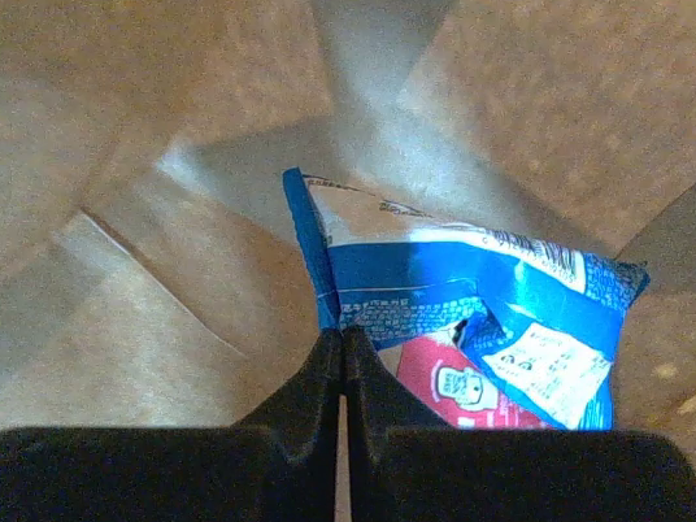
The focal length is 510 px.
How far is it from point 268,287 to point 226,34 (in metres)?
0.157

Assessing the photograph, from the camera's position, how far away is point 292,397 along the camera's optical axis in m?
0.092

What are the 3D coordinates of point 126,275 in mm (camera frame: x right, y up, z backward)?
(-101, -7, -231)

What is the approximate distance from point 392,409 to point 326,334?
5.3 centimetres

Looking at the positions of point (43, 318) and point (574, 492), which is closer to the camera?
point (574, 492)

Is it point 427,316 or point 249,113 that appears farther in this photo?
point 249,113

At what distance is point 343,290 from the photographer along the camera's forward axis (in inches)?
5.64

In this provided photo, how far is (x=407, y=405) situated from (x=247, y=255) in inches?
6.89

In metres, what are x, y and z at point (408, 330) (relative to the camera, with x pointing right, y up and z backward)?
(0.018, -0.021, -0.153)

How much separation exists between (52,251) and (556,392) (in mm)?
217

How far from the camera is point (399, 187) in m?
0.288

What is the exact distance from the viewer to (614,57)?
0.345 meters

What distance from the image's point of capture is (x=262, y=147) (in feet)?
0.908

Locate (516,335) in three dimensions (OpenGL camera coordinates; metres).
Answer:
(0.055, -0.024, -0.165)

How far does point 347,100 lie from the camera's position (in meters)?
0.303

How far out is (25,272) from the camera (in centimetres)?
22.1

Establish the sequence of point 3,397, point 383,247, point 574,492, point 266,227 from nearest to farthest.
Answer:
point 574,492
point 383,247
point 3,397
point 266,227

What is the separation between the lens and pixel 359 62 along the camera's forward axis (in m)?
0.313

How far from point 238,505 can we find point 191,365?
0.671 ft

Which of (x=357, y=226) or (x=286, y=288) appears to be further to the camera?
(x=286, y=288)

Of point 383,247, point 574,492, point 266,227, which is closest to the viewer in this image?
point 574,492

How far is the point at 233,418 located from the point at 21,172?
0.152 metres

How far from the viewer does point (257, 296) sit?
0.243 m
